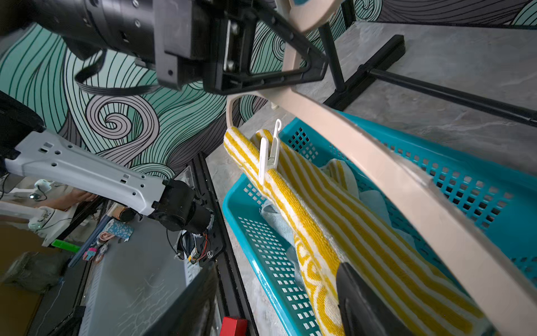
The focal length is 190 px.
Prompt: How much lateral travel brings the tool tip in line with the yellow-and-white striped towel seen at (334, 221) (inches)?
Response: Right 2.7 inches.

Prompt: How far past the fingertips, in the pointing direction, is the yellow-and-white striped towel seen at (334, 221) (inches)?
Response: 4.2 inches.

